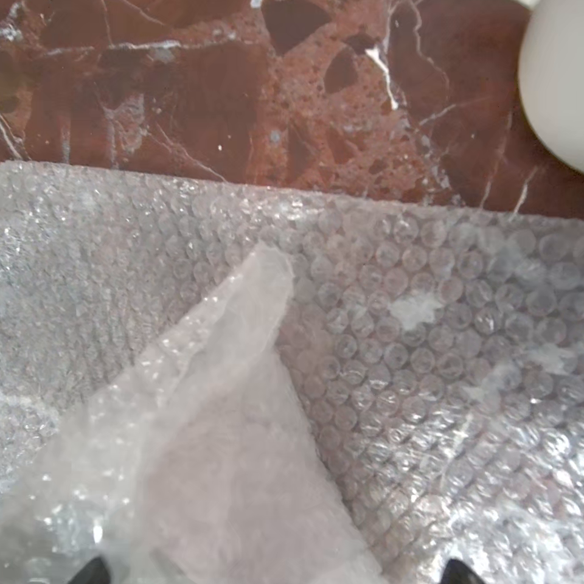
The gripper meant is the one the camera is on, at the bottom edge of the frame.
Going 1 in along the direction the fingers point: short of the bubble wrap located at (583, 398) still? Reply YES or NO.

YES

By how much, and which way, is the bubble wrap located at (583, 398) off to the side of the gripper? Reply in plain English.

Maybe 4 in to the right.

